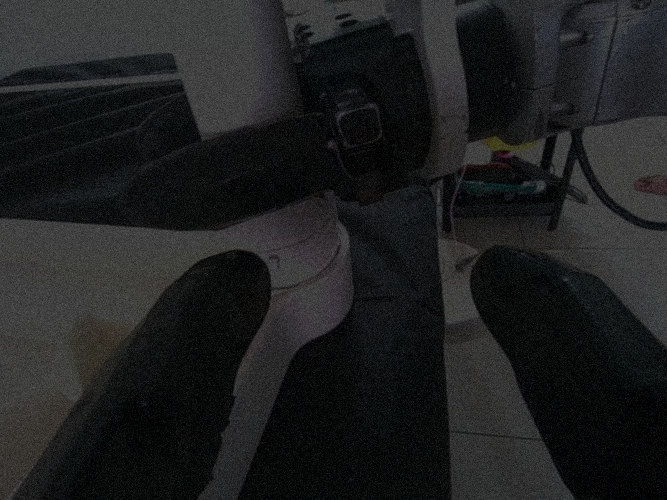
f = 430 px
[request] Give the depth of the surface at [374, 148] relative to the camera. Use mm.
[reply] 121 mm
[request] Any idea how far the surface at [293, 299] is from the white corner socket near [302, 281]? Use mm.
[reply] 10 mm
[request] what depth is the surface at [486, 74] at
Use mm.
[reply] 118 mm
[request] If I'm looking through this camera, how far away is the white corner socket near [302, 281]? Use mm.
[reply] 215 mm
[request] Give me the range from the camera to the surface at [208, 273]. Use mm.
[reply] 78 mm
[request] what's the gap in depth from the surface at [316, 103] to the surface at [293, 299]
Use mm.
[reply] 94 mm
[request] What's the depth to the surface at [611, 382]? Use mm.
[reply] 61 mm
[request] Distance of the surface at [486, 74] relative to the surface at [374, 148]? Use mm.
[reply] 37 mm
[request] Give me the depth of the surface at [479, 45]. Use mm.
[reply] 115 mm
